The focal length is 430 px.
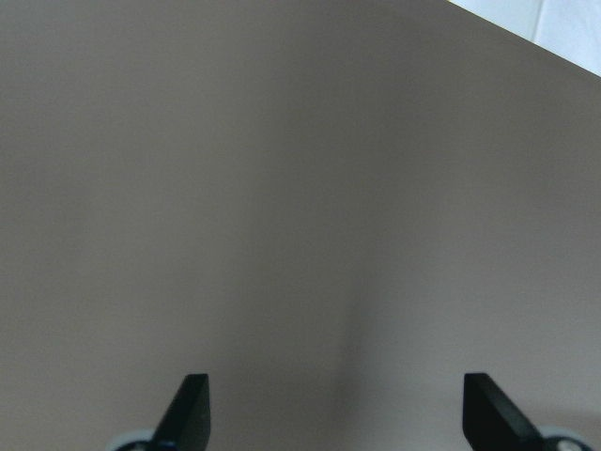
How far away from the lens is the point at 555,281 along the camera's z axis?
45.1 centimetres

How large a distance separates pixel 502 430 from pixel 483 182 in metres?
0.348

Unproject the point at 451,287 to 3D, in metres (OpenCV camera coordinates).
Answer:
(0.138, 0.058, 0.401)

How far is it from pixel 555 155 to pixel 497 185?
3.51 inches

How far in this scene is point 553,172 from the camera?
457 mm

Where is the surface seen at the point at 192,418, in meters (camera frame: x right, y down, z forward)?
(-0.029, 0.052, 0.116)

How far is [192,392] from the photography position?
12.3 cm

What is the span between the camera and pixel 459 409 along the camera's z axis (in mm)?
395

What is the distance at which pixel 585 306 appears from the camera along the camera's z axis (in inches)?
18.20

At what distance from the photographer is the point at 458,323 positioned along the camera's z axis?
15.79 inches

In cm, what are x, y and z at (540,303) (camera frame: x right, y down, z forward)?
(24.3, 8.1, 44.1)

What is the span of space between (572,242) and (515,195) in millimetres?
92

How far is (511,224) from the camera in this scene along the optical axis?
17.09 inches

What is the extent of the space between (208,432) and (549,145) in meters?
0.461

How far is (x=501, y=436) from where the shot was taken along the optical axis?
0.362ft

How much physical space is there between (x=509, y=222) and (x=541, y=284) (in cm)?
7.5

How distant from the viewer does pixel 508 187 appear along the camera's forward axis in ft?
1.425
